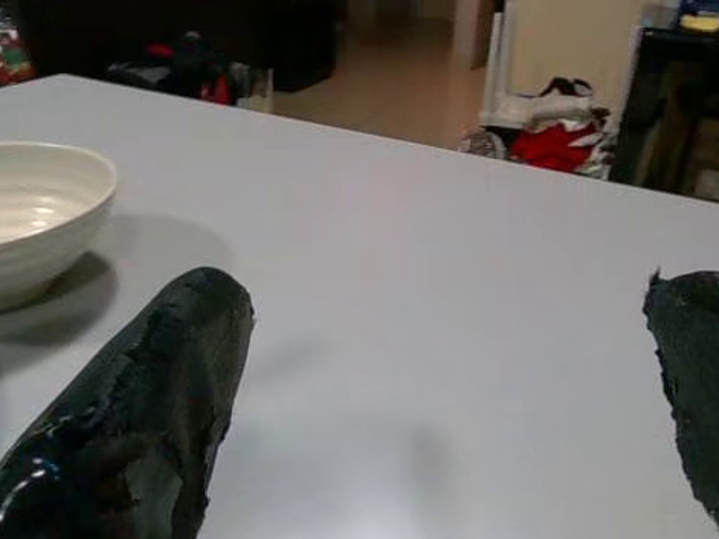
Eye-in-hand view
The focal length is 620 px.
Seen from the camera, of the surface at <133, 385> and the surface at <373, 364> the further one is the surface at <373, 364>.
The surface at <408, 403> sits thirty-two centimetres from the camera.
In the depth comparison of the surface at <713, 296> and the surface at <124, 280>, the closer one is the surface at <713, 296>.
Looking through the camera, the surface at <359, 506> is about twenty-seven centimetres away.
